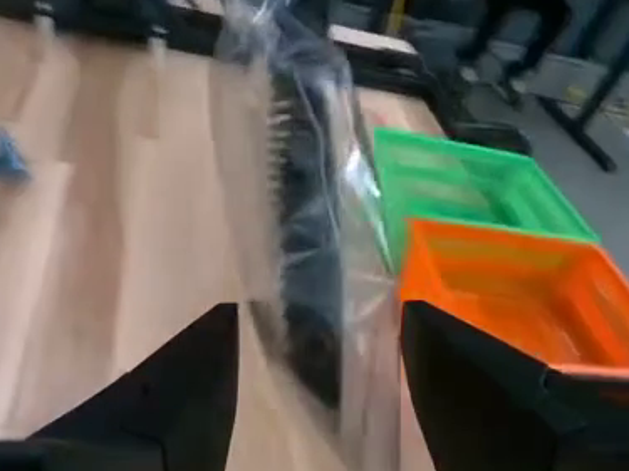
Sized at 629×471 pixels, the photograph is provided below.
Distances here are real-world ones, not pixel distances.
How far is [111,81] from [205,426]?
46.9 centimetres

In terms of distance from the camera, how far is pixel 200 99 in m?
0.505

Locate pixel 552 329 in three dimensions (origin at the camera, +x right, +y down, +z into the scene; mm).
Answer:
(169, 67, 400)

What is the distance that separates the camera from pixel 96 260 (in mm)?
319

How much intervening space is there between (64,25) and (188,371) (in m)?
0.549

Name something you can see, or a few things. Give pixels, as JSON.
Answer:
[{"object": "wrapped comb", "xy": [307, 262]}]

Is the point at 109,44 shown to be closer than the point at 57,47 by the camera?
No

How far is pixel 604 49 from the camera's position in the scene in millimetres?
3638

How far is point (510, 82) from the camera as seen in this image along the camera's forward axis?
3.209 m

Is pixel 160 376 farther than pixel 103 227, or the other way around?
pixel 103 227

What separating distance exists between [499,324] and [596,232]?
2315mm

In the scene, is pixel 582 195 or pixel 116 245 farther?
pixel 582 195

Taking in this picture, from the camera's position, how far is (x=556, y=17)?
2.865 meters

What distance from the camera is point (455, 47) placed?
3.261 metres

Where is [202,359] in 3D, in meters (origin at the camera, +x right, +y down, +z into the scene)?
(-0.016, 0.018, 0.077)

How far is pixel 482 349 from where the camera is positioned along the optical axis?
0.274 feet

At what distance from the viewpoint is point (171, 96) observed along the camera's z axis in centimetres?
49.1

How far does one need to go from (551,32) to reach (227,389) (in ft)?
10.745
